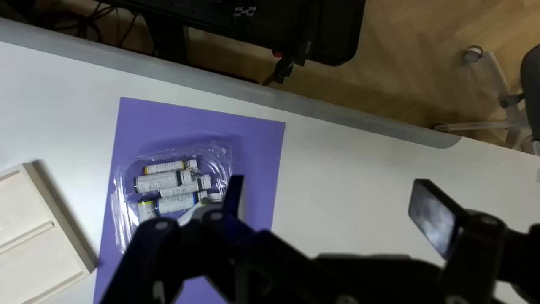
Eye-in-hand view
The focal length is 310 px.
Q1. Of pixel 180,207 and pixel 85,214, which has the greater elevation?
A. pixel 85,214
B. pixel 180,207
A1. B

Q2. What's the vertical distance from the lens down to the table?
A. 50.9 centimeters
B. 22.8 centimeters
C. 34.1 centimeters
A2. A

